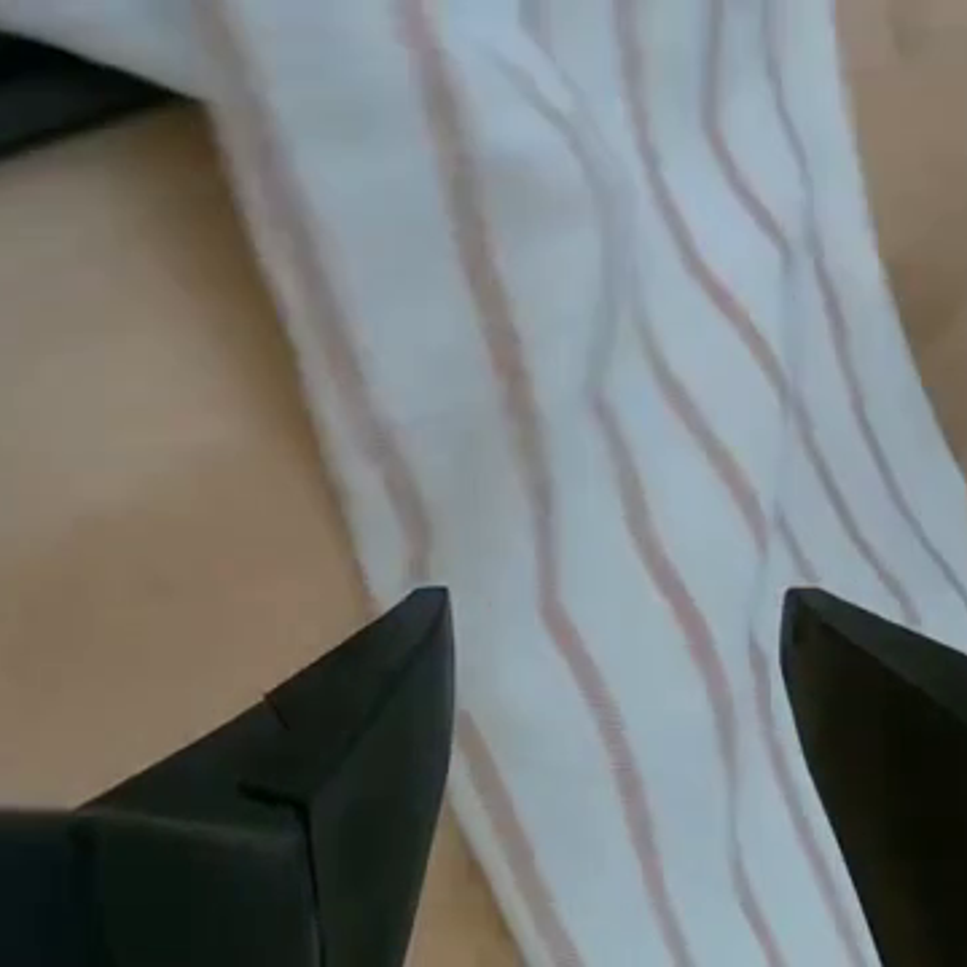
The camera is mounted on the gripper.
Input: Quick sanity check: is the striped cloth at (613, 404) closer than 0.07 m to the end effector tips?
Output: no
